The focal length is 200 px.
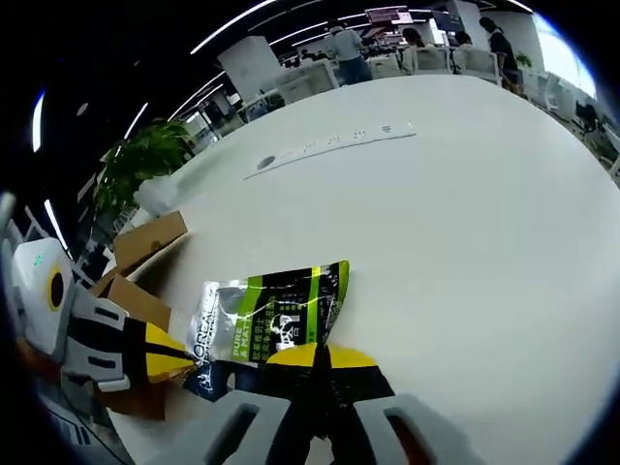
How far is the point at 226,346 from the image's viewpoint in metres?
0.140

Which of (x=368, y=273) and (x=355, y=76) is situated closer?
(x=368, y=273)

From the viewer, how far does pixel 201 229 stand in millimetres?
299

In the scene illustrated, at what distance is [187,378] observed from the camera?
0.131 m

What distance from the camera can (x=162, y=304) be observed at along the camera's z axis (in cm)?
19.6

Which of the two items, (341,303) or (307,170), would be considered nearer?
(341,303)

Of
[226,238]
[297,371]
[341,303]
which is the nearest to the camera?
[297,371]

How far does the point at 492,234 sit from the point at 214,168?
642mm

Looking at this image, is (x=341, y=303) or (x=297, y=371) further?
(x=341, y=303)

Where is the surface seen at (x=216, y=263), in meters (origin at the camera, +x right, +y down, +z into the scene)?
(-0.124, 0.017, 0.222)

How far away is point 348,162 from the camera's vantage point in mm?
241

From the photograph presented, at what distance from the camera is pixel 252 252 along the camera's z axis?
20.7 centimetres

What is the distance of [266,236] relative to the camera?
0.696 feet

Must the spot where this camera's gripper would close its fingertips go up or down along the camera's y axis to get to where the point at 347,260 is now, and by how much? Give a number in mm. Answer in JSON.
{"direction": "up", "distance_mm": 48}

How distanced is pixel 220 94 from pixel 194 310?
5.826m

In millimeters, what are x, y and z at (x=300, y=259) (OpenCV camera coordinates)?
(-17, 8, 176)

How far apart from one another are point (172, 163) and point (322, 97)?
558 millimetres

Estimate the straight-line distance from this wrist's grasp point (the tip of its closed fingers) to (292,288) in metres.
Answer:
0.046

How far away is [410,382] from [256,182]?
32.5 cm

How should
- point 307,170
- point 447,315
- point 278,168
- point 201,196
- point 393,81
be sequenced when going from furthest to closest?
point 393,81 > point 201,196 > point 278,168 > point 307,170 > point 447,315

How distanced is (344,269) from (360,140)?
21.7cm

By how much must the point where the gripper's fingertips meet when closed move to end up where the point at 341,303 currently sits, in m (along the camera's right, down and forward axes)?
(0.003, -0.019, 0.005)

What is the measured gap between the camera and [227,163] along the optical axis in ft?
1.572

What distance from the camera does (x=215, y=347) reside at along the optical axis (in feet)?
0.468

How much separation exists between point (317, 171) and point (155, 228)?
0.237 meters

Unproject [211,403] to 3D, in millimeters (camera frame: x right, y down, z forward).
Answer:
(-92, 131, 119)

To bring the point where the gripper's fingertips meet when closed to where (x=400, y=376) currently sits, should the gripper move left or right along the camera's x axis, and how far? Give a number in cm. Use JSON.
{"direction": "right", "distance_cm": 3.4}
